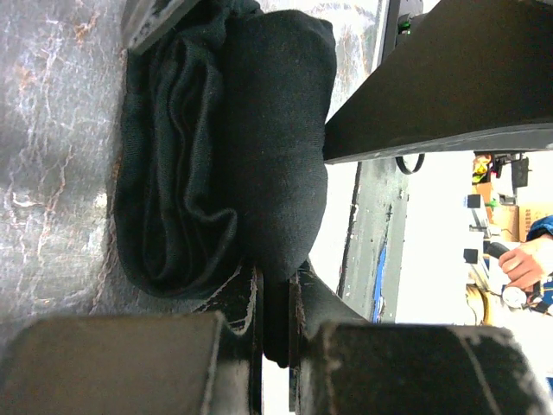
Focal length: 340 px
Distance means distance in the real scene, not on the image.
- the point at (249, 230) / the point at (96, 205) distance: 0.046 m
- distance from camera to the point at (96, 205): 0.099 m
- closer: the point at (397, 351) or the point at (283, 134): the point at (397, 351)
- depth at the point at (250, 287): 0.094 m
